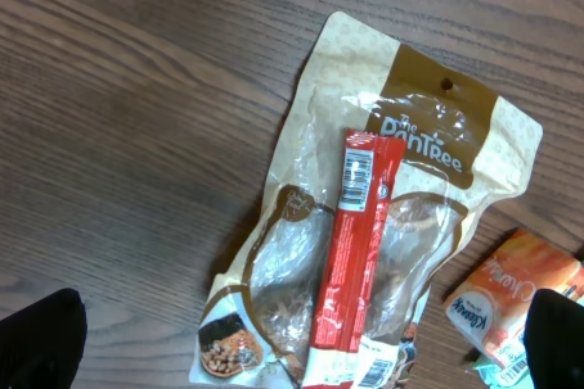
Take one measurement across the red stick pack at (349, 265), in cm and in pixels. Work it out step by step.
True span ≈ 2.8 cm
Edge pixels: (327, 262), (375, 270)
Apparent span = √((375 - 327)² + (270 - 262)²) = 49 px
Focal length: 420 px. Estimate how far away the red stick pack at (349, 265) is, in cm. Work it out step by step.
Distance = focal length · true span / apparent span = 420 · 2.8 / 49 = 24.0 cm
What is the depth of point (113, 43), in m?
0.223
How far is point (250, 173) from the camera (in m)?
0.248
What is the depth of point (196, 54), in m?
0.230
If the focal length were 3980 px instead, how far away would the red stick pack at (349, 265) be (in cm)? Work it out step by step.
Distance = focal length · true span / apparent span = 3980 · 2.8 / 49 = 227.4 cm
